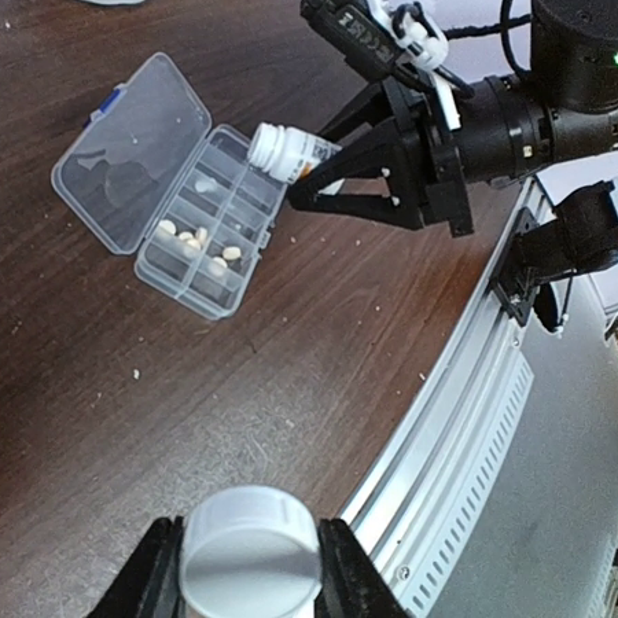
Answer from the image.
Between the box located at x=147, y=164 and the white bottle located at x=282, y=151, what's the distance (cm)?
8.1 cm.

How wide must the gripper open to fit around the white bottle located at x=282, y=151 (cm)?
3.9 cm.

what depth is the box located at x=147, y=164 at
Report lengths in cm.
26.8 cm.

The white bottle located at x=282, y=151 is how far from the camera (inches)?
10.0 in.

